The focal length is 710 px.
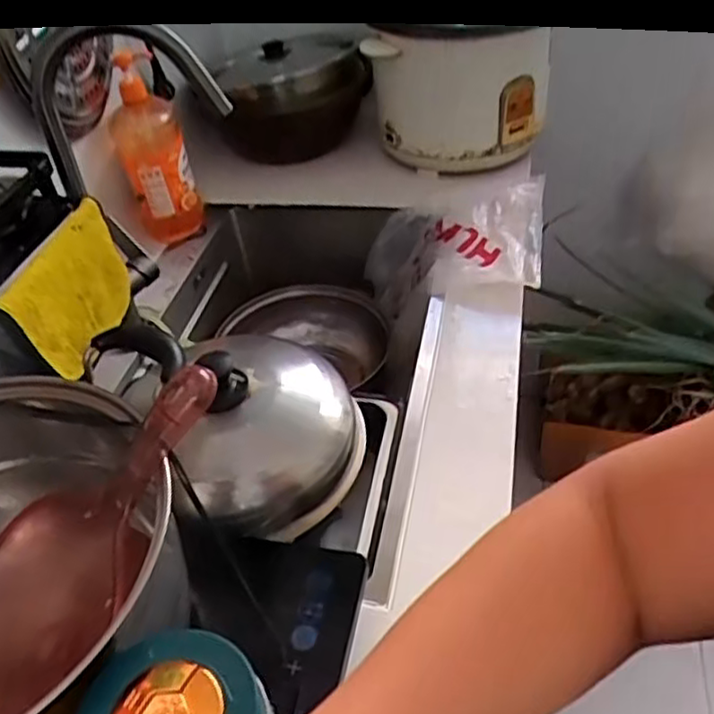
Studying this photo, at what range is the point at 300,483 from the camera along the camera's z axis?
73.6 centimetres

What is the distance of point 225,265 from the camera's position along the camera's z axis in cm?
115.3

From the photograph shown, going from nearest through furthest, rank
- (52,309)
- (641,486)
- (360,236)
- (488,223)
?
(641,486) → (52,309) → (488,223) → (360,236)

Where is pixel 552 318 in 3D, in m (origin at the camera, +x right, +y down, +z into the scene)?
(0.345, -0.067, 1.248)

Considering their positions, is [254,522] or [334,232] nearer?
[254,522]

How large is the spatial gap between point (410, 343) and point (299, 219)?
283mm

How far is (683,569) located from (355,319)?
0.871 metres

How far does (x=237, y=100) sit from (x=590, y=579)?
1068mm

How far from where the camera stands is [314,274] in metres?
1.164

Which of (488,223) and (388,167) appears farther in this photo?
(388,167)

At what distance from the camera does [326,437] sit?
0.748m

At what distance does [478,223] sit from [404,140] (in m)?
0.227

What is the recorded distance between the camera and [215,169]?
136.1 cm

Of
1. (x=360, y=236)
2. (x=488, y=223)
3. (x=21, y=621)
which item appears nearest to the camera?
(x=21, y=621)

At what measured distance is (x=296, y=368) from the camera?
75.7cm

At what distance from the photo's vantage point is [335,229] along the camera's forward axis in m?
1.138

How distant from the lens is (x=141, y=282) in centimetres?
93.0

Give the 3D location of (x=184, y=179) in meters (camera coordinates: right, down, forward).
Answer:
(-0.259, -0.266, 1.061)

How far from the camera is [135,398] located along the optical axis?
2.821ft

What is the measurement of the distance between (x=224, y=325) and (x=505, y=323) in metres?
0.481

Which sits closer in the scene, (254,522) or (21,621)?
(21,621)

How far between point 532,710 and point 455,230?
773 millimetres

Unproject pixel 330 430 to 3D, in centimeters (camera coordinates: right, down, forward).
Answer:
(-2.8, 7.8, 75.3)
